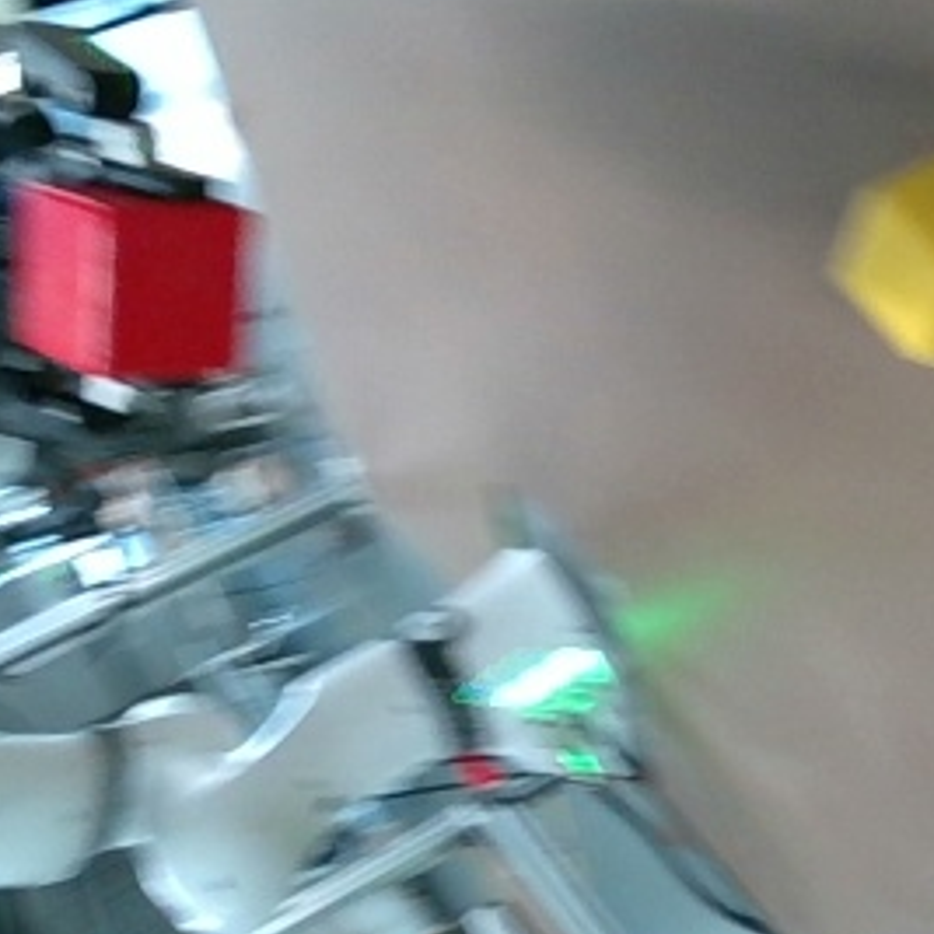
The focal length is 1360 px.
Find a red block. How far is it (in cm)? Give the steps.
Location: (124, 274)
Edge pixels: (117, 375), (134, 194)
Size in pixels = √((134 - 117)² + (375 - 194)²) = 182 px
True size ≈ 5.4 cm
Depth = focal length × true size / size in pixels = 1360 × 5.4 / 182 = 40.4 cm
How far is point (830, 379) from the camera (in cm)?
62.4
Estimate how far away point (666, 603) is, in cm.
92.6
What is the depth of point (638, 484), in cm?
88.2
